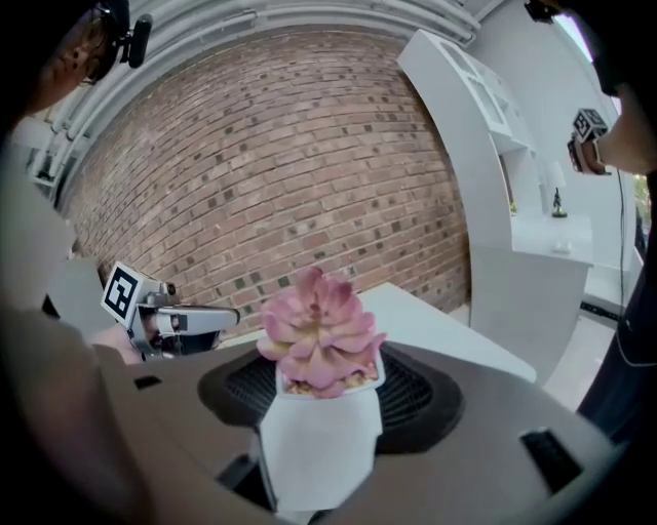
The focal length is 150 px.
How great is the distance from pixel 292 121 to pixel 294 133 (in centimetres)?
6.6

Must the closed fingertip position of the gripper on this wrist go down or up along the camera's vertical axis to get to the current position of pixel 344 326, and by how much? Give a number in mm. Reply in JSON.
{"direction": "up", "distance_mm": 22}

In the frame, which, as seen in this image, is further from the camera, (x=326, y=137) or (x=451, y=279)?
(x=451, y=279)

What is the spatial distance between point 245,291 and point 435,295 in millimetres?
966

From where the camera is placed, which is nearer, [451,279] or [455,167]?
[455,167]

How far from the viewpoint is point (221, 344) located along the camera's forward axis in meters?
0.59

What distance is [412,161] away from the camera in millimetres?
615

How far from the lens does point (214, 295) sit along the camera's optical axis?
58.1 centimetres

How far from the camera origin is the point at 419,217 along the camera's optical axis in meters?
0.67

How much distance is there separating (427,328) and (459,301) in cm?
74.9

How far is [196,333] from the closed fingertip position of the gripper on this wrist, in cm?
17.5

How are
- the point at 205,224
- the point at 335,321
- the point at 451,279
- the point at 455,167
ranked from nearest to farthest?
the point at 335,321
the point at 205,224
the point at 455,167
the point at 451,279

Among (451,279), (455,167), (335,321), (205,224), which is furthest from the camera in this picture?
(451,279)

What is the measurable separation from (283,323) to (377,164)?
732mm

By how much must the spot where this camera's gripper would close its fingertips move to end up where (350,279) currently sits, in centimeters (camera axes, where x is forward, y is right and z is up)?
(55.5, 9.1, -1.6)

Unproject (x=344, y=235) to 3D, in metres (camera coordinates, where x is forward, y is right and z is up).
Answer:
(0.625, 0.055, 0.116)

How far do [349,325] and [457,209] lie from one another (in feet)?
3.26

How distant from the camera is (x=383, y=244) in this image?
2.166 feet

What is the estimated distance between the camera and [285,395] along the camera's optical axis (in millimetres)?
67

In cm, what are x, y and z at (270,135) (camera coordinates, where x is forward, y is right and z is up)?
(50.5, -24.8, 52.4)

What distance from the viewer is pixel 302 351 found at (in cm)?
6.8

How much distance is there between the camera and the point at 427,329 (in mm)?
350

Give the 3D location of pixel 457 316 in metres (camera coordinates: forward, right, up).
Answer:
(0.805, 0.810, -0.339)

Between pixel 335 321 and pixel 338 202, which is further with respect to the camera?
pixel 338 202

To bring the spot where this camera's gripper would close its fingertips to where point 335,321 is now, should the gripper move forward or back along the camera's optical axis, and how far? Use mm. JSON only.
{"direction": "back", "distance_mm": 33}

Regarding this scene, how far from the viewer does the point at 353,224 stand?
62.3cm

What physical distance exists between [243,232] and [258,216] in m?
0.08
